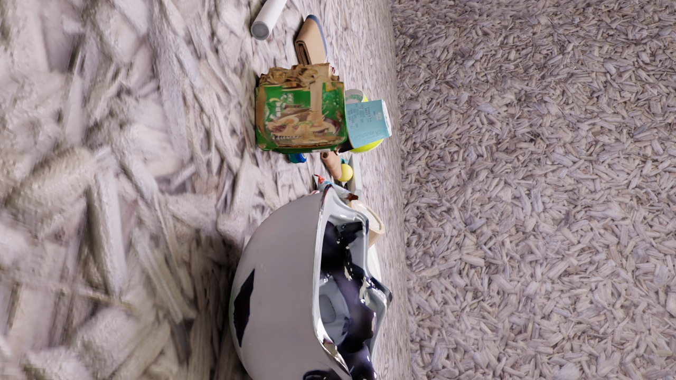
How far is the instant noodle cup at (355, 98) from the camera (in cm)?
114.4
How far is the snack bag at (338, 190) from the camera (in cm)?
88.2
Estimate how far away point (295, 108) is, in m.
0.626
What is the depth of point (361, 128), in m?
0.963
